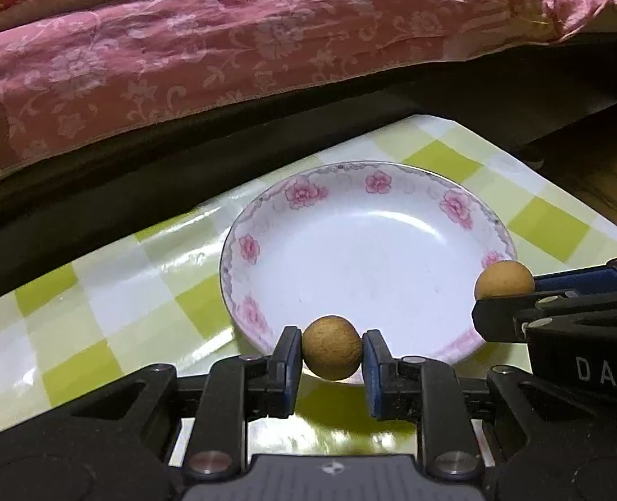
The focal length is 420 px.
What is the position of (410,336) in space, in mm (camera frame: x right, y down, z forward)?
(58, 50, 231)

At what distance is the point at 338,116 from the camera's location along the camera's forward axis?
362mm

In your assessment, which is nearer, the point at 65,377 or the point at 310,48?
the point at 65,377

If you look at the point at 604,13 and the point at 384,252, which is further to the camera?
the point at 604,13

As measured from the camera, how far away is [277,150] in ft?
1.146

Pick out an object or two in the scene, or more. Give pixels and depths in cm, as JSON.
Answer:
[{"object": "bed", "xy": [228, 37], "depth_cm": 28.8}, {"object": "white plate", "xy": [369, 244], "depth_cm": 28.5}, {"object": "small round brown fruit", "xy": [332, 348], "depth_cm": 13.6}, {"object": "green-and-white checked tablecloth", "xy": [65, 317], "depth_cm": 25.6}]

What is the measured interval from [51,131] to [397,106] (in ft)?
1.028

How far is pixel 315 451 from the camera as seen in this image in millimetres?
194

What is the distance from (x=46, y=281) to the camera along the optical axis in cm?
27.3

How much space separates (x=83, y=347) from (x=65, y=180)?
0.130 meters

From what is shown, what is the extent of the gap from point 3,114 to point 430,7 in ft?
1.293

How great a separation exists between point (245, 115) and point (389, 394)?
0.943 ft

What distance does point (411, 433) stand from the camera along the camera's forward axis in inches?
7.74

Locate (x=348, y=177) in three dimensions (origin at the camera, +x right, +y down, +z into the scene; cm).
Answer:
(3.0, -5.5, 30.9)

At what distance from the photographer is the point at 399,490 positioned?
0.054 meters

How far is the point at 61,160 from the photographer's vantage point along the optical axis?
0.275 m

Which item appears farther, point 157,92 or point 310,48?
point 310,48

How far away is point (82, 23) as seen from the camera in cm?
24.5
